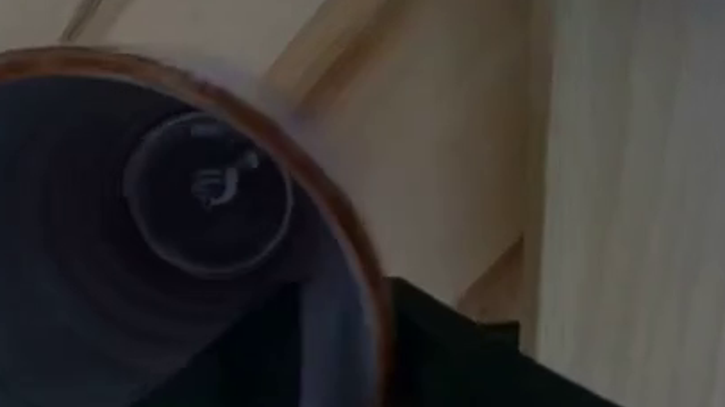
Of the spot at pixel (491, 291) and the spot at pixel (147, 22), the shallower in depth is the spot at pixel (147, 22).
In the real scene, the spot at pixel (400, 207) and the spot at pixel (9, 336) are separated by 0.112 m, point to point.
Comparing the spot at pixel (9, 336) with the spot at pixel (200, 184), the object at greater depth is the spot at pixel (200, 184).
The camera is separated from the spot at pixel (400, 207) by 0.181 m.
